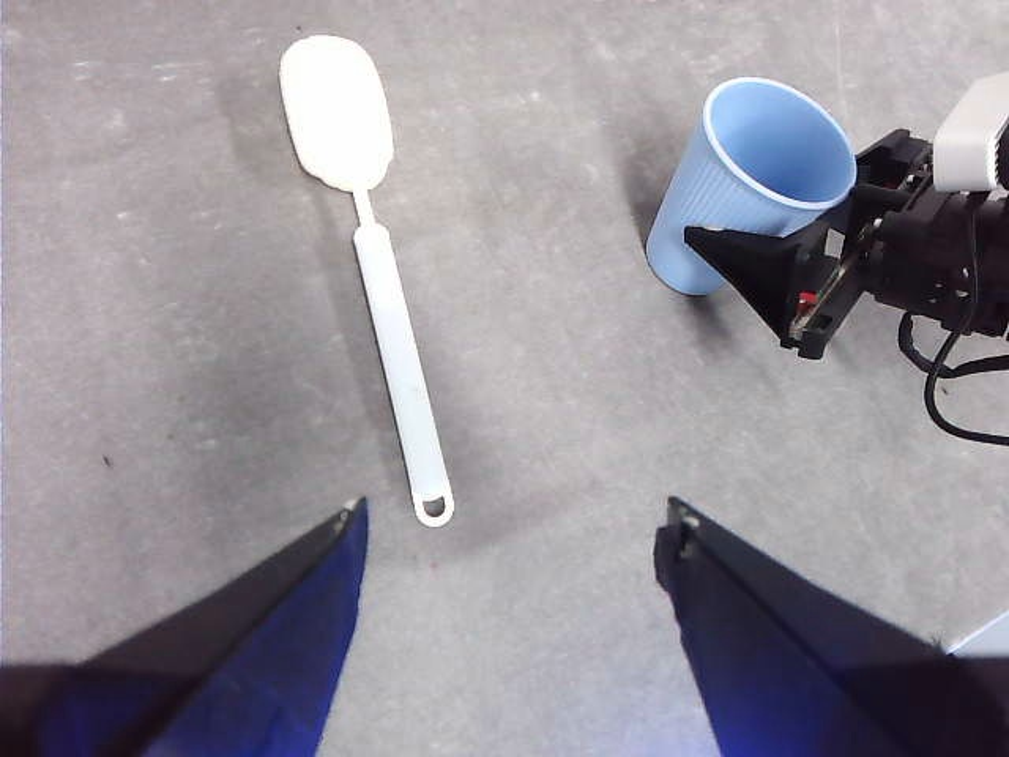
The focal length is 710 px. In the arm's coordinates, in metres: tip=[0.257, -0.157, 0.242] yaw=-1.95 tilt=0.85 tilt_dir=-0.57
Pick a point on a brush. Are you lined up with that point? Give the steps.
Brush: at (393, 346)
Spot straight below the gripper: (407, 674)
Gap right in the image ≈ -0.020 m
Gap up in the image ≈ 0.153 m
Image right, in the arm's axes = (cos(yaw), sin(yaw)) = (cos(-1.95), sin(-1.95)) = (-0.370, -0.929)
Image up, in the arm's axes = (-sin(yaw), cos(yaw)) = (0.929, -0.370)
Move = gap right * image right + gap up * image up = -0.020 * (-0.370, -0.929) + 0.153 * (0.929, -0.370) = (0.150, -0.038) m
Goal = tip + move = (0.257, -0.157) + (0.150, -0.038) = (0.407, -0.195) m
Length of the move = sqrt(0.150^2 + (-0.038)^2) = 0.155 m
Lined up (within 0.02 m)? 0.155 >= 0.02, so no
